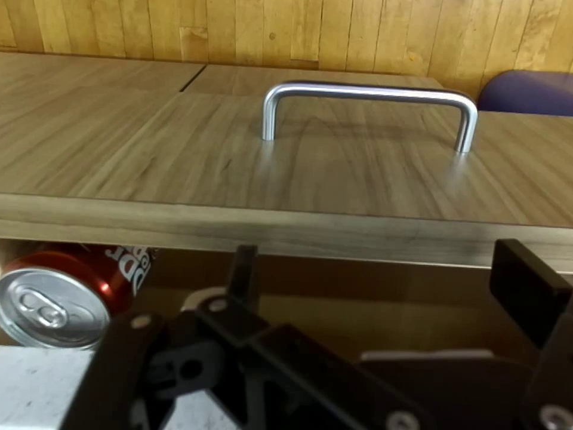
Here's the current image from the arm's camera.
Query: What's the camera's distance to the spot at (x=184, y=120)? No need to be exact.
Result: It's about 24 cm away.
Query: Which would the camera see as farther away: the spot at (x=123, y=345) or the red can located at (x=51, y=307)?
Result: The red can located at (x=51, y=307) sits farther back.
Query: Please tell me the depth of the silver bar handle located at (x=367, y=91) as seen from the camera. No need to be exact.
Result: It's 21 cm away.
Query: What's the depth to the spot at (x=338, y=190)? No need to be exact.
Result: The depth is 18 cm.
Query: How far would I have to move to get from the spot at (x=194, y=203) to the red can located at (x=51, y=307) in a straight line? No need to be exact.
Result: Estimated: 9 cm.
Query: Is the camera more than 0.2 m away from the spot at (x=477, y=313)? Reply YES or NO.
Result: YES.
